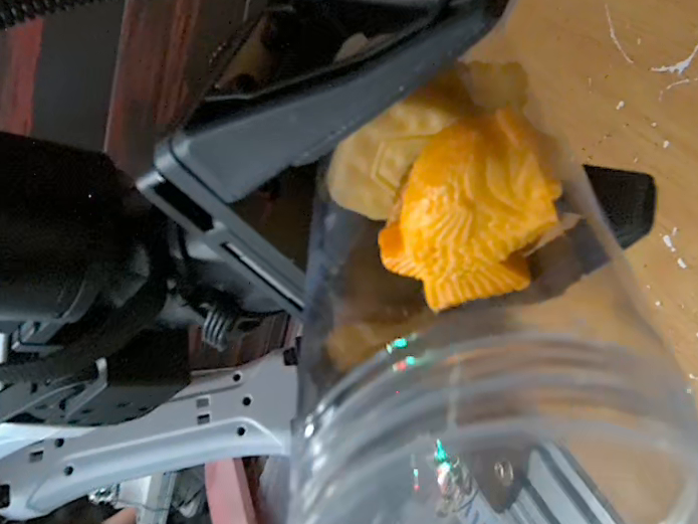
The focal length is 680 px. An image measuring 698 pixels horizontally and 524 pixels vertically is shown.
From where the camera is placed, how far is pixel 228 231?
0.175 meters

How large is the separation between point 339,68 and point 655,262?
0.333 m

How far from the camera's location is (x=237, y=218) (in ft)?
0.548

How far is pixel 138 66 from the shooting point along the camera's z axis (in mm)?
656

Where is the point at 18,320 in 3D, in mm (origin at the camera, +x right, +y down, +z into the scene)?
(-103, 15, 231)

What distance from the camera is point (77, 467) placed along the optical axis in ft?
1.565

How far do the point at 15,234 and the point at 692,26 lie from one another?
1.215 feet

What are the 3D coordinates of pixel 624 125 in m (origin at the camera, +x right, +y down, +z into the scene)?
(0.185, -0.086, 0.426)

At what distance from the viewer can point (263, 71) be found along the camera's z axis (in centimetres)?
16.1

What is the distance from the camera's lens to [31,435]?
422 mm

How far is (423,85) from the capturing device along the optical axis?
0.145m

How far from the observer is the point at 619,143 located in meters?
0.432

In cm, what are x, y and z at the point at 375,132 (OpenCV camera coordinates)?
(0.7, -2.8, 14.9)

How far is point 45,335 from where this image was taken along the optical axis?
0.822ft
